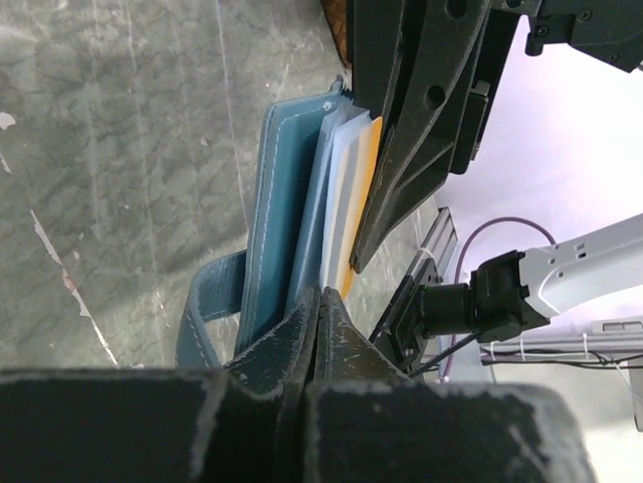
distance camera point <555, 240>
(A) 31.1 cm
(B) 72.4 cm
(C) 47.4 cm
(B)
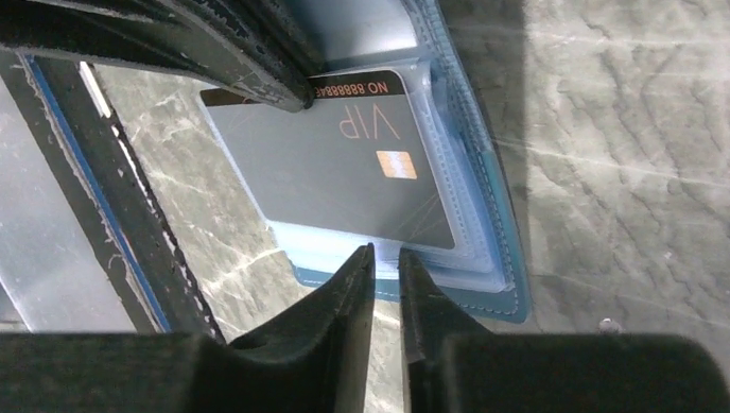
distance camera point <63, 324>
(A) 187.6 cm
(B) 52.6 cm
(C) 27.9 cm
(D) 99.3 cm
(B)
